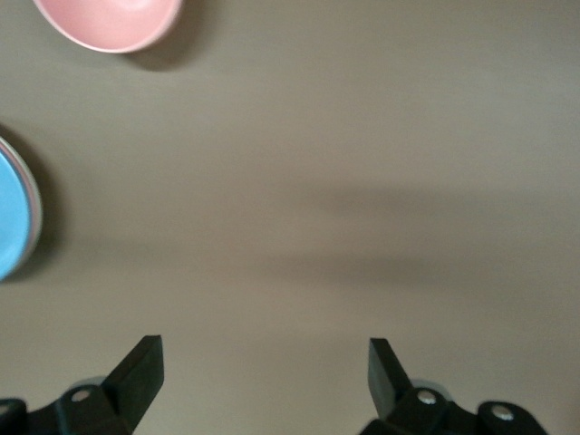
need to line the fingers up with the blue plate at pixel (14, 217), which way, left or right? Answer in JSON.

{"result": "left"}

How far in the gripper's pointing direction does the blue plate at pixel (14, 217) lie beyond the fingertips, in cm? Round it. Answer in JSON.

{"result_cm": 23}

